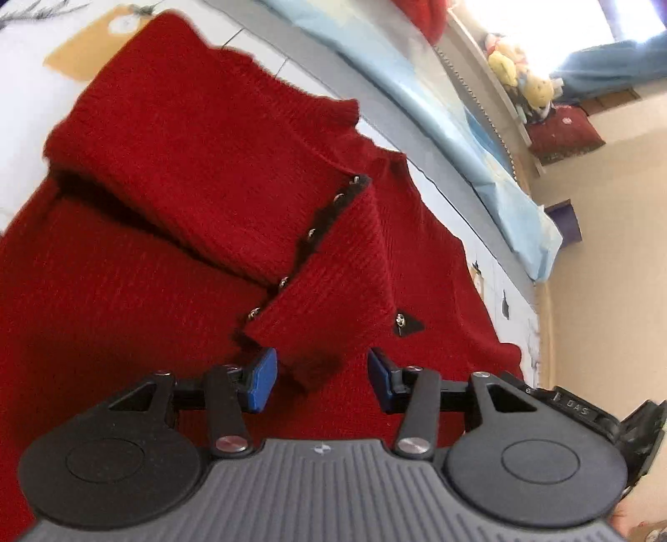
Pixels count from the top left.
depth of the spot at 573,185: 107.3 cm.
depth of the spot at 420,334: 33.1 cm.
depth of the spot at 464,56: 82.1 cm.
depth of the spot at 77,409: 11.9 cm.
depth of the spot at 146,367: 15.2 cm.
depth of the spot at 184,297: 17.3 cm.
